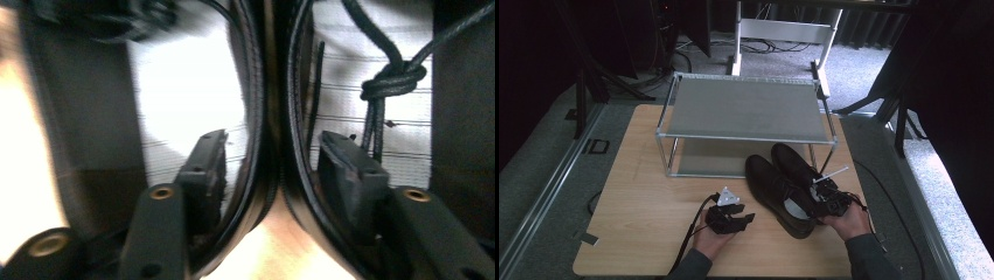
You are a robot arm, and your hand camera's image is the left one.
Tell me how far into the scene the point at 207,14 sits, measured from the camera. Answer in inches. -> 6.6
Guess how far the point at 317,201 is from the lens. Answer in inches. -> 2.8
how far away is the point at 317,201 from the point at 207,14
Answer in inches. -> 5.8
